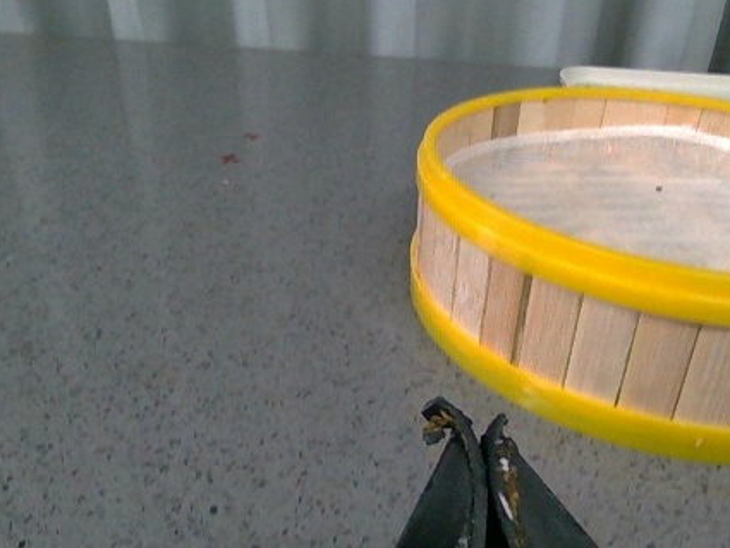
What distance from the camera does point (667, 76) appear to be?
0.676 meters

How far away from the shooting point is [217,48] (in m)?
0.765

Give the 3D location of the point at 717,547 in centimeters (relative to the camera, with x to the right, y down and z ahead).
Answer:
(9.8, 7.6, 18.2)

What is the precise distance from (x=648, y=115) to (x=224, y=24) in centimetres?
52.0

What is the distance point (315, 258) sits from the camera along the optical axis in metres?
0.332

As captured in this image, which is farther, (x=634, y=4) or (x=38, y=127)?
(x=634, y=4)

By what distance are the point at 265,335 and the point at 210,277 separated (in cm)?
5.7

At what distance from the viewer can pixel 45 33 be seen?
2.593 ft

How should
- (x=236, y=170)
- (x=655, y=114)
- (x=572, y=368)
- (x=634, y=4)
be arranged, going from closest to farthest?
(x=572, y=368)
(x=655, y=114)
(x=236, y=170)
(x=634, y=4)

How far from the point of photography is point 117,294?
30.0 centimetres

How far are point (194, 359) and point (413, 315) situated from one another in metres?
0.089

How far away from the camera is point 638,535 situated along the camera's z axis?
0.608ft

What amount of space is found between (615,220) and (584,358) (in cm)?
11.9

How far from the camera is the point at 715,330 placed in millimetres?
189

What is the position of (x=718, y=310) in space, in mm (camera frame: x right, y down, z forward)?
(98, 10, 184)

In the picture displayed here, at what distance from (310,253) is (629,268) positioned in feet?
0.582

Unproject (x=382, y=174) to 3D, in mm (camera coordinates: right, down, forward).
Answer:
(11, -62, 431)

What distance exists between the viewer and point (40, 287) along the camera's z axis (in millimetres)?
303

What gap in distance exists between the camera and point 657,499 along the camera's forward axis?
19.7cm

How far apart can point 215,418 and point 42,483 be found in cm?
5.4

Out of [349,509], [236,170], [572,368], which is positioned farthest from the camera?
[236,170]

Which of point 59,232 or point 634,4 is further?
point 634,4

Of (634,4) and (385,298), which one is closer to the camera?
(385,298)
